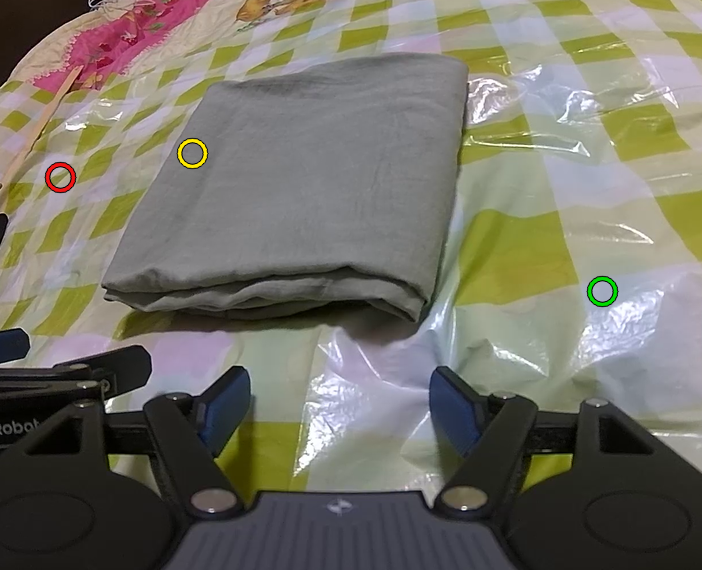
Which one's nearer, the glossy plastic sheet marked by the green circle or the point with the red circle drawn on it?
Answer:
The glossy plastic sheet marked by the green circle
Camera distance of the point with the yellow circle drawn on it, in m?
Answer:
0.273 metres
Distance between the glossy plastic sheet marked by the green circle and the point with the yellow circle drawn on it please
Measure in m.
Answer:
0.263 metres
